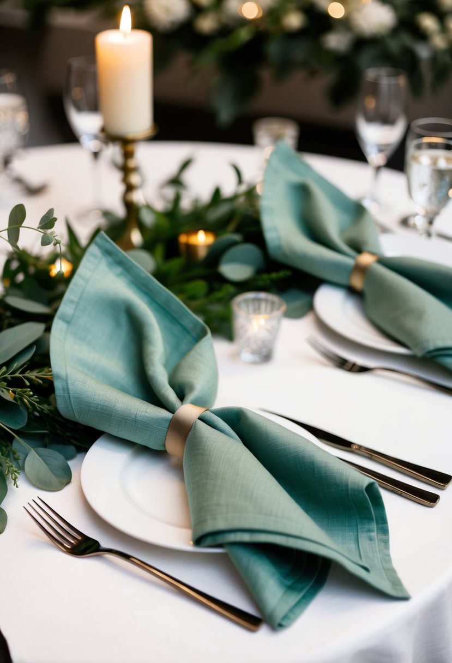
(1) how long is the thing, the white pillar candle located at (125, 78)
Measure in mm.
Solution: 153 millimetres
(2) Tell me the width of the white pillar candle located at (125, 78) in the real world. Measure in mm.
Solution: 64 millimetres
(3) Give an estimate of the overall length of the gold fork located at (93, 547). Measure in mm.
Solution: 207 millimetres
